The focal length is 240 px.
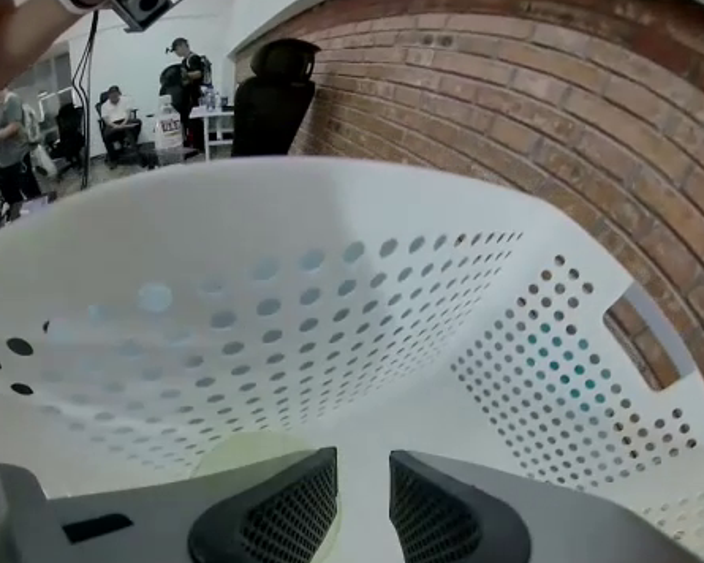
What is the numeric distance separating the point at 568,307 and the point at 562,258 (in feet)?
0.130

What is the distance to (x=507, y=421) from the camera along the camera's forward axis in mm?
204

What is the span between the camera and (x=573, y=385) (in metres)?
0.147

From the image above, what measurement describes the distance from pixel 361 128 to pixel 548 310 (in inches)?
35.72

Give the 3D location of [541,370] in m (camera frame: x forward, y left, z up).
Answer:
(0.172, -0.174, -0.074)

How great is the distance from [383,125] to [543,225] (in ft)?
2.460

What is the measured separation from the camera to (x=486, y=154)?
0.481m

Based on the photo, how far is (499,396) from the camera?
21.3cm

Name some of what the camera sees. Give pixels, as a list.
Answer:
- white perforated plastic basket (328,291)

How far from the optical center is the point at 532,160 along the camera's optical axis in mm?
397

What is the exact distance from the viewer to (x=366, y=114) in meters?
0.811

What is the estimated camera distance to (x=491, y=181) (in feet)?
1.591

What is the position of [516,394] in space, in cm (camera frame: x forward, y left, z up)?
(19.5, -16.9, -10.8)

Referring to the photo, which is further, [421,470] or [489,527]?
[421,470]

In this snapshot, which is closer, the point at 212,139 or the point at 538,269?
the point at 538,269

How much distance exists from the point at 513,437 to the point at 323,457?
0.245 metres

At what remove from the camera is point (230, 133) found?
5.918 ft

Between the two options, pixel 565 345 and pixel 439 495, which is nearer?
pixel 439 495
